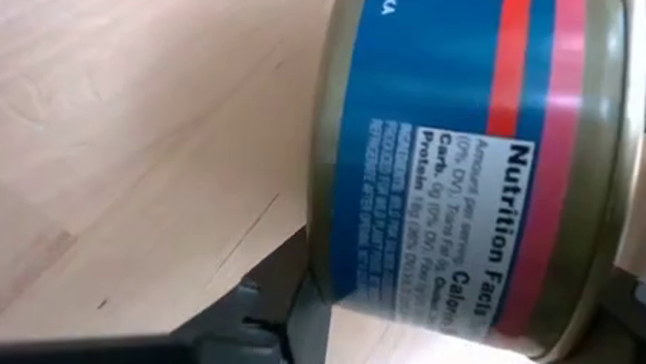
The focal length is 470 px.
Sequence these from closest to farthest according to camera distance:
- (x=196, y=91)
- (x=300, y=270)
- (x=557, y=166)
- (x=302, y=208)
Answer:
(x=557, y=166), (x=300, y=270), (x=196, y=91), (x=302, y=208)

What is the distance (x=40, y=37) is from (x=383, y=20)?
6.5 centimetres

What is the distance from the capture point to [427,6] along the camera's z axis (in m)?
0.070

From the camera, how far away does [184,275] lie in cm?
11.5

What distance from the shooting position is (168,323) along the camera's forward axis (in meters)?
0.114

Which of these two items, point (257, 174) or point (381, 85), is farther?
point (257, 174)

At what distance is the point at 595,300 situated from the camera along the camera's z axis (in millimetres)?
64

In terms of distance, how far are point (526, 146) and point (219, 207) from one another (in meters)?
0.077

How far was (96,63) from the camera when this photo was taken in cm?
9.8

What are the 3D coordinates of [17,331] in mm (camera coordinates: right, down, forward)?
(-58, 29, 97)

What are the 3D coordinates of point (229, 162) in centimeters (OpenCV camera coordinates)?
(-2.2, -0.5, 11.8)

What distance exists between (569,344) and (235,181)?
0.268 feet

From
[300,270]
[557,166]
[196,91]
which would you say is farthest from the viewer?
[196,91]

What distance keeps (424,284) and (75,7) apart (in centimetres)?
8.4

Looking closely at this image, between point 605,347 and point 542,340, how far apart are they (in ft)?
0.041

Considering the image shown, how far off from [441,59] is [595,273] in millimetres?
39

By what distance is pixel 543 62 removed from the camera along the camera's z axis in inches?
2.49

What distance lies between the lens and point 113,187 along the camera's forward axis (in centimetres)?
10.3

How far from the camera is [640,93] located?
6.1cm

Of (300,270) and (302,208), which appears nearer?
(300,270)

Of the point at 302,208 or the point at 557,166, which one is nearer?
the point at 557,166

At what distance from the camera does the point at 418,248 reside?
0.073 meters

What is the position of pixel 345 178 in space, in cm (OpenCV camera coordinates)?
(0.4, -0.1, 7.2)
